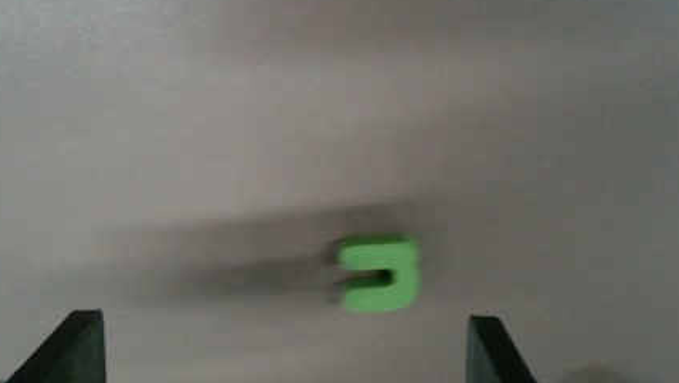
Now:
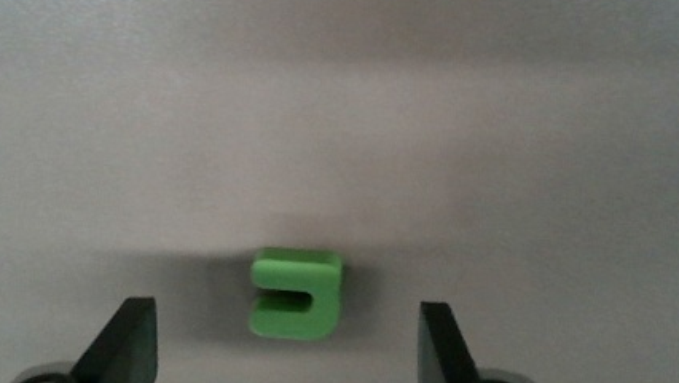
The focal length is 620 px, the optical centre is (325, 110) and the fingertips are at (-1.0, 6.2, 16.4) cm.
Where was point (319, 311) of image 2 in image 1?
[401, 284]
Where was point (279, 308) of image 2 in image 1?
[363, 285]
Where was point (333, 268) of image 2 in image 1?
[410, 246]
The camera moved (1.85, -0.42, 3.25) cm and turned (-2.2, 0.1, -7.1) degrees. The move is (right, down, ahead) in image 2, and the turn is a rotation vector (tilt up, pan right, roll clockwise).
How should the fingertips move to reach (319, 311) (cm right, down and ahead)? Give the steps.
In image 1: (401, 284)
Lens distortion: small
Corrected for the turn = (401, 284) rotated by (2.2, -0.1, 7.1) degrees = (379, 266)
Shift in x = 379 − 319 = 60 px
Pixels from centre = 379 − 325 = 54 px
Depth = (focal length × move right − pixels from centre × move ahead) ÷ shift = (620 × 1.85 − 54 × 3.25) ÷ 60 = (1147 − 175.5) ÷ 60 = 971.5 ÷ 60 = 16.2 cm
Right of the camera = (x − centre x) × depth ÷ focal length = (319 − 325) × 16.2 ÷ 620 = -0.2 cm
Down from the camera = (y − centre y) × depth ÷ focal length = (311 − 110) × 16.2 ÷ 620 = 5.3 cm
From the fingertips = (right, down, depth) − fingertips = (-0.2, 5.3, 16.2) − (-1.0, 6.2, 16.4) = (0.8, -0.9, -0.2) cm
Between the fingers? yes
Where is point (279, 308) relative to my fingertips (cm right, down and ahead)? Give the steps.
In image 1: (363, 285)
Lens distortion: small
Corrected for the turn = (363, 285) rotated by (2.2, -0.1, 7.1) degrees = (341, 263)
Shift in x = 341 − 279 = 62 px
Pixels from centre = 341 − 325 = 16 px
Depth = (focal length × move right − pixels from centre × move ahead) ÷ shift = (620 × 1.85 − 16 × 3.25) ÷ 62 = (1147 − 52) ÷ 62 = 1095 ÷ 62 = 17.7 cm
Right of the camera = (x − centre x) × depth ÷ focal length = (279 − 325) × 17.7 ÷ 620 = -1.3 cm
Down from the camera = (y − centre y) × depth ÷ focal length = (308 − 110) × 17.7 ÷ 620 = 5.7 cm
From the fingertips = (right, down, depth) − fingertips = (-1.3, 5.7, 17.7) − (-1.0, 6.2, 16.4) = (-0.3, -0.5, 1.3) cm
Between the fingers? maybe
